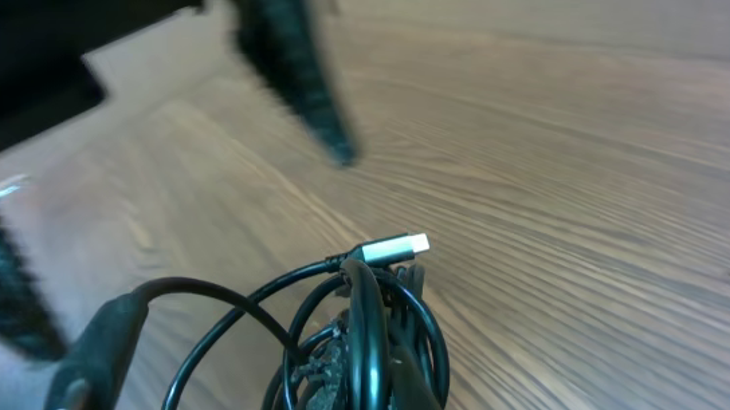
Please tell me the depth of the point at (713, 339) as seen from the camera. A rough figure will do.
0.23 meters.
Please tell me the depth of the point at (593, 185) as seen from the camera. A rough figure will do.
0.35 meters.
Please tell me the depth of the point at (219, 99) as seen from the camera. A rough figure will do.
0.79 meters.
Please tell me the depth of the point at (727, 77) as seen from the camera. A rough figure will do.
0.39 meters.
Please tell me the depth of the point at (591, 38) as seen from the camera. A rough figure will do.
0.52 meters.
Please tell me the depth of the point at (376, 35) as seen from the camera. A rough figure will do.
0.78 meters.
